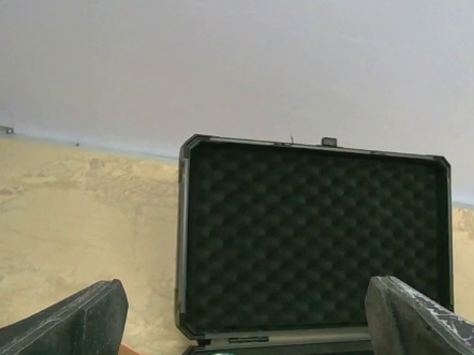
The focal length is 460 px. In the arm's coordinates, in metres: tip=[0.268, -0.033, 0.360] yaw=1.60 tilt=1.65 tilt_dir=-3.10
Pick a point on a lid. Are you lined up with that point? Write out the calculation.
Lid: at (310, 217)
Where the gripper would land if lowered straight down: below the image
Gap right in the image ≈ 0.115 m
Gap up in the image ≈ 0.290 m
Image right, in the arm's axes = (cos(yaw), sin(yaw)) = (cos(1.60), sin(1.60)) = (-0.029, 1.000)
Image up, in the arm's axes = (-sin(yaw), cos(yaw)) = (-1.000, -0.029)
Move = gap right × image right + gap up × image up = 0.115 × (-0.029, 1.000) + 0.290 × (-1.000, -0.029) = (-0.293, 0.107) m
New position = tip + move = (0.268, -0.033) + (-0.293, 0.107) = (-0.025, 0.074) m
Distance to move = √((-0.293)² + 0.107²) = 0.312 m
Lined up (within 0.02 m)? 0.312 ≥ 0.02, so no
